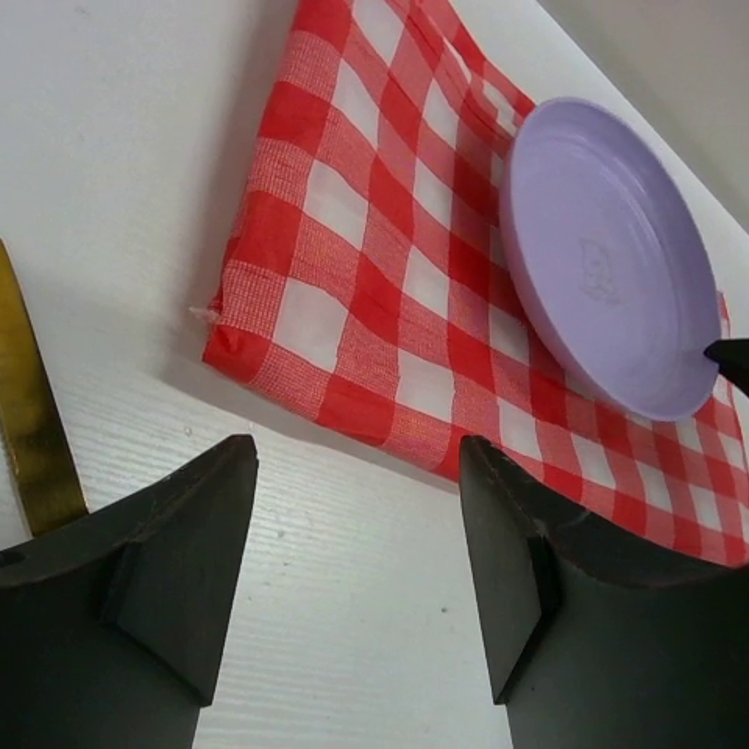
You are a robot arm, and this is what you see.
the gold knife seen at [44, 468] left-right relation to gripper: Left.
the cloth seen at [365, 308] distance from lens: 10 in.
